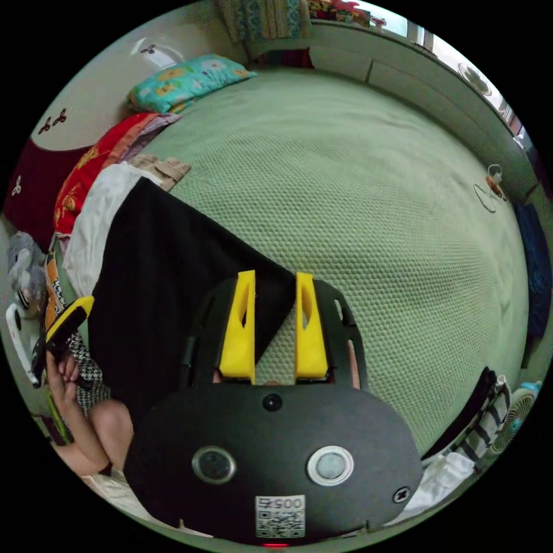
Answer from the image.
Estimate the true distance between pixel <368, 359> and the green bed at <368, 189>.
about 24.7cm
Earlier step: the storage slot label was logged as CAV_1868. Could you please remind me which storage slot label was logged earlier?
The storage slot label logged earlier was CAV_1868.
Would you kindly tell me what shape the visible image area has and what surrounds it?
The image area is circular, as from a fisheye lens, and it is surrounded by black.
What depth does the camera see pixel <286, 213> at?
about 21.2cm
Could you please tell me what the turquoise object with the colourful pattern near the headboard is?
It appears to be a pillow.
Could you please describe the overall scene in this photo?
A wide, round fisheye view shows a bed with a pale green textured cover, with a black cloth spread over part of it and a patterned pillow near the far end. A black gripper with yellow fingers reaches in from the bottom, and a person's hand is visible at the lower left with another black and yellow device. More fabrics and other belongings lie around the edges of the bed.
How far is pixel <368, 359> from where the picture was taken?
about 16.8cm
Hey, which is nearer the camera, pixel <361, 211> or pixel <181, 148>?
pixel <361, 211>
